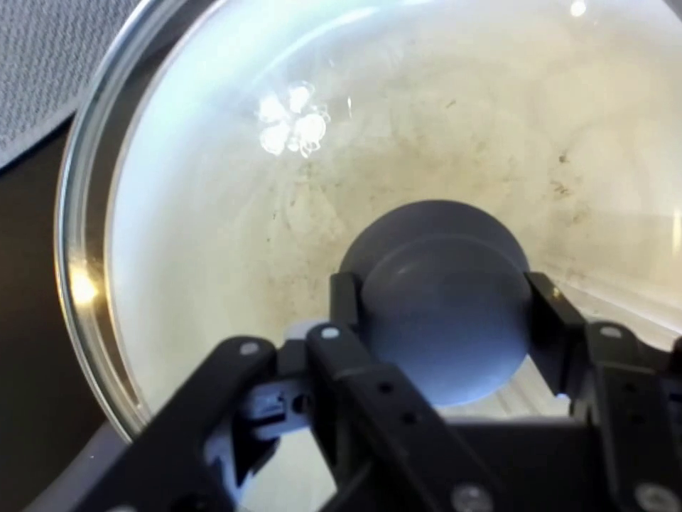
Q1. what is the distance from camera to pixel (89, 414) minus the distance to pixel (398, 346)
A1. 14.7 cm

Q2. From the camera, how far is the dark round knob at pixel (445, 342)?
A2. 14.7 cm

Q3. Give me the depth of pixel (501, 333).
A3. 14.8 cm

